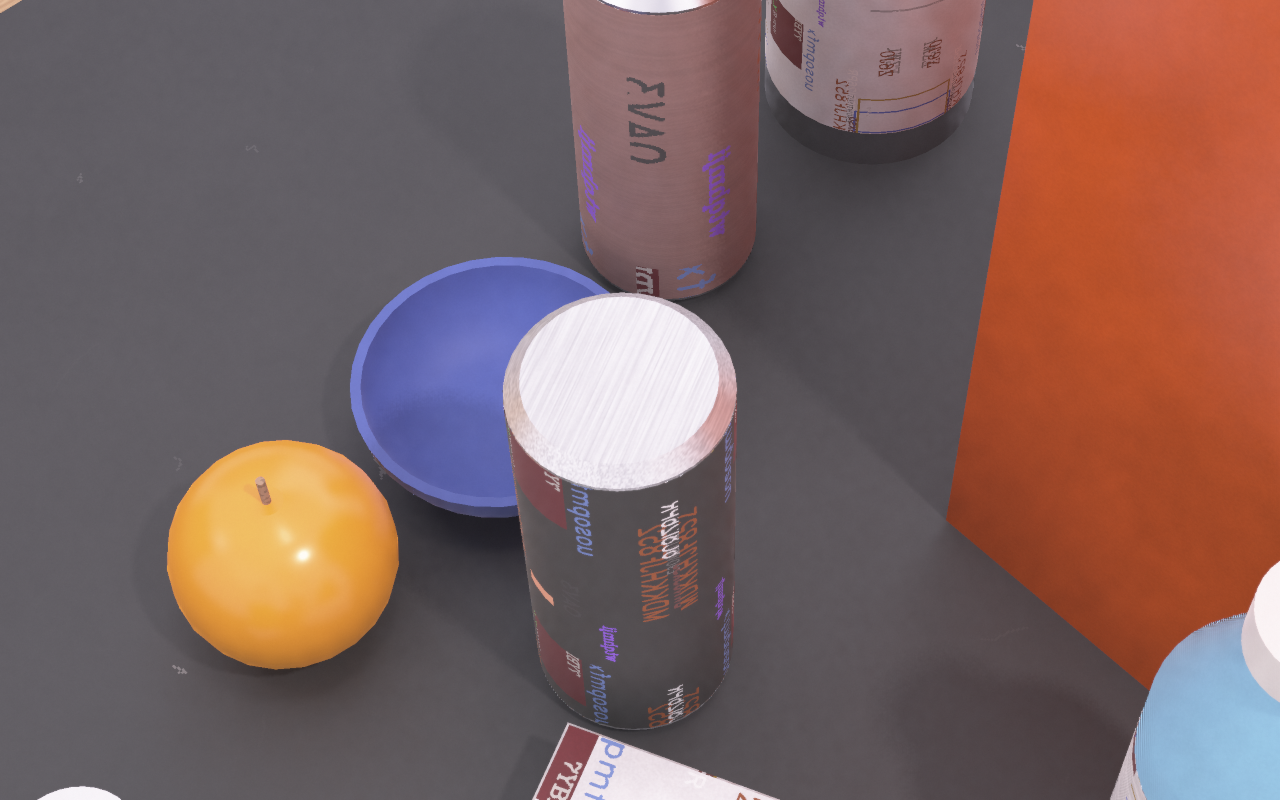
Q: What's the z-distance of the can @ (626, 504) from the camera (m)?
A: 0.514 metres
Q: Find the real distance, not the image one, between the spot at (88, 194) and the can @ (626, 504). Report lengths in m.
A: 0.283 metres
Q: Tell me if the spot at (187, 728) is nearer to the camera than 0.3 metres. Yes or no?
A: no
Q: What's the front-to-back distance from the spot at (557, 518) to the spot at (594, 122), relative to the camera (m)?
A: 0.104 metres
